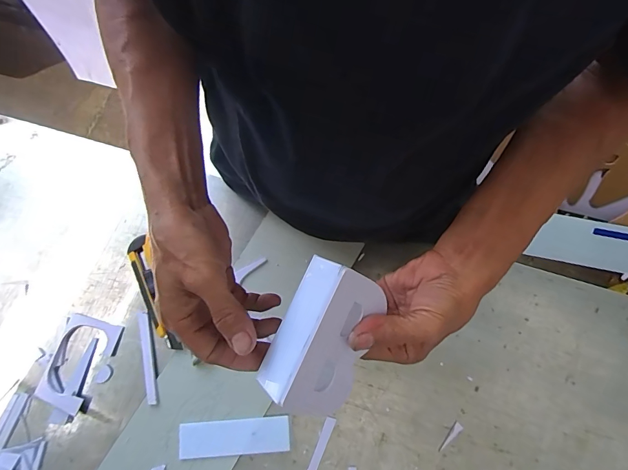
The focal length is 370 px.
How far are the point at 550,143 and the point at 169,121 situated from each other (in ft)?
1.044

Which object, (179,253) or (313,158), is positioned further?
(313,158)

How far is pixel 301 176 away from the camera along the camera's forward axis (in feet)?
1.083

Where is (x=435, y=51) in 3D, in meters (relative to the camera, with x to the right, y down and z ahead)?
(0.080, -0.122, 0.244)

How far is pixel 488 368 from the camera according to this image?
46.1 cm

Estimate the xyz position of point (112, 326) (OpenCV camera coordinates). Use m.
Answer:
(-0.268, 0.122, 0.489)

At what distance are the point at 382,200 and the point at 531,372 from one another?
0.316 m

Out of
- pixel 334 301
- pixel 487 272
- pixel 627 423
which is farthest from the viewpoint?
pixel 627 423

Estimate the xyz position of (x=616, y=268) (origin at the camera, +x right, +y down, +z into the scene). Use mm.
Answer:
(1010, 113, 1232)

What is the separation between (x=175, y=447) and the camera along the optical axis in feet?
1.469

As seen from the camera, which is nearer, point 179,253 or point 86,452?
point 179,253

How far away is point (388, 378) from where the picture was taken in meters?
0.460

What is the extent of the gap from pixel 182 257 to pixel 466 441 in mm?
400

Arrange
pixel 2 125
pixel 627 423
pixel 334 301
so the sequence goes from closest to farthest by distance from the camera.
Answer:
pixel 334 301, pixel 627 423, pixel 2 125

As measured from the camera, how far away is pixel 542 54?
9.68 inches

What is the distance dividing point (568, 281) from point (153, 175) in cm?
50.8

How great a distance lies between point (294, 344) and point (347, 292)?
2.13 inches

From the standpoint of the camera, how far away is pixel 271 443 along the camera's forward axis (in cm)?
44.3

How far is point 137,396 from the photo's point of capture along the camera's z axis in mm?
465

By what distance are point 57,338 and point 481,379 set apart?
21.59 inches

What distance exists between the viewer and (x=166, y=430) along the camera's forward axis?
45.1 cm

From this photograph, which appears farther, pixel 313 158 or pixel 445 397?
pixel 445 397

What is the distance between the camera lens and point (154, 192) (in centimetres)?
28.1
